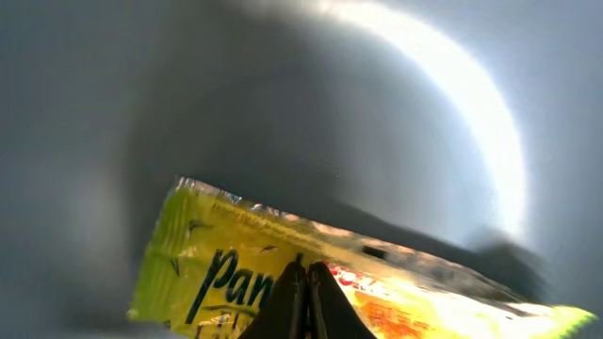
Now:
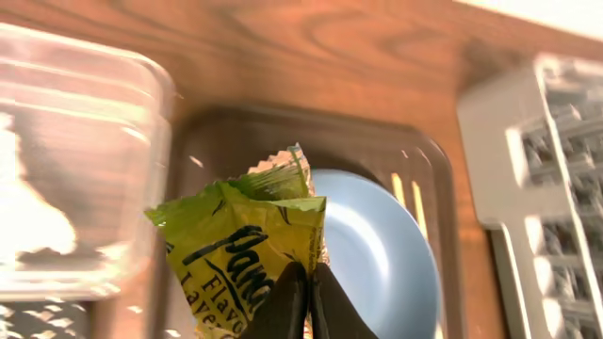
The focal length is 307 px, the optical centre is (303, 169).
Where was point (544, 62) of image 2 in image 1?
out of view
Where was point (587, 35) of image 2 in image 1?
out of view
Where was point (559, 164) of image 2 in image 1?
out of view
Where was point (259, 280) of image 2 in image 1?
on the gripper
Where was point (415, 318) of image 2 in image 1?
out of view
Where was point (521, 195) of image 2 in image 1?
out of view
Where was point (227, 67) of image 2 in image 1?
out of view
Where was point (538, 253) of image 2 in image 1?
out of view
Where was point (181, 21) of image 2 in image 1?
out of view
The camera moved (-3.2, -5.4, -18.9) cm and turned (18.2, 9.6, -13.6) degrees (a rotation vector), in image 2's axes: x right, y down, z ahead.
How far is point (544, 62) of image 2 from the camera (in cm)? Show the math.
Same point in image 1: out of view, so can't triangulate
Depth by eye ≈ 31.2 cm
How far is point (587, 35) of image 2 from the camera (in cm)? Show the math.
Same point in image 1: out of view, so can't triangulate
Depth by eye ≈ 53.3 cm
